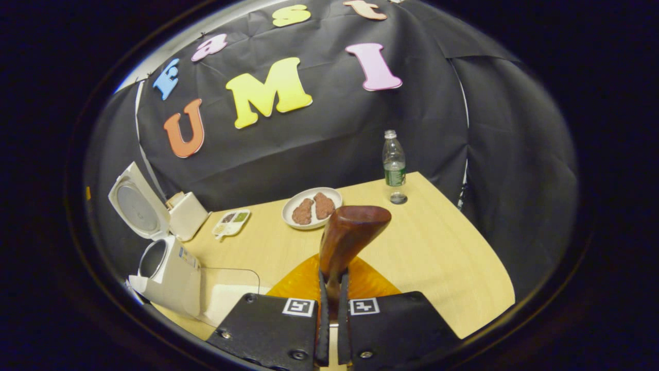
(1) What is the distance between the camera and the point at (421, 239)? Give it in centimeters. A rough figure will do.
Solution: Roughly 31 cm.
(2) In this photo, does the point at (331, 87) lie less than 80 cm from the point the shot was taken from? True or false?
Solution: True.
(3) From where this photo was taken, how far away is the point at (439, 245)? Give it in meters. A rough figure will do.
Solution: It's roughly 0.28 m from the lens.
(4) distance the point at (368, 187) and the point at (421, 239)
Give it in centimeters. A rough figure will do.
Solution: Close to 29 cm.
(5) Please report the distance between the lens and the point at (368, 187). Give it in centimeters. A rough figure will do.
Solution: Approximately 56 cm.
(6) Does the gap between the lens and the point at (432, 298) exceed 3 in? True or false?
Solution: True.
